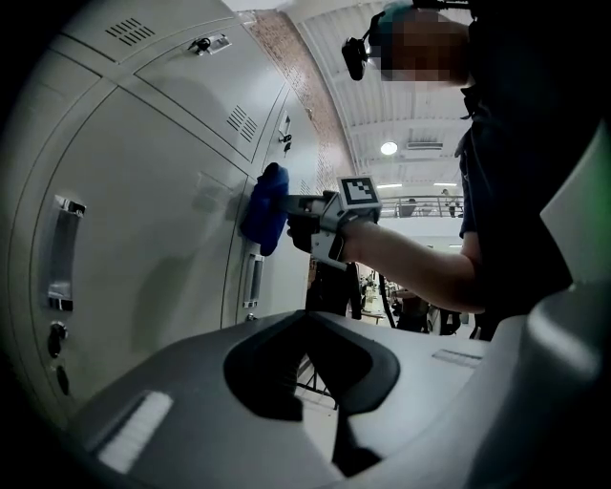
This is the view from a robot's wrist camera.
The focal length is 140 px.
<question>How far into the scene is the cloth located at (264,209), counting from the camera?</question>
<answer>About 0.25 m</answer>
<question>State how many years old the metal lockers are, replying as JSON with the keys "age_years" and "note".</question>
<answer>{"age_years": null, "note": "The age of the lockers can't be told from the photo."}</answer>
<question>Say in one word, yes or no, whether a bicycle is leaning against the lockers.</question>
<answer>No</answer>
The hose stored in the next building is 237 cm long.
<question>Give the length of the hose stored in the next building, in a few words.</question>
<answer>237 cm</answer>
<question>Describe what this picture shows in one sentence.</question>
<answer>A person with a device on their wrist holds a blue cloth against a row of pale metal lockers in a large indoor space, with a dark gripper in the foreground.</answer>
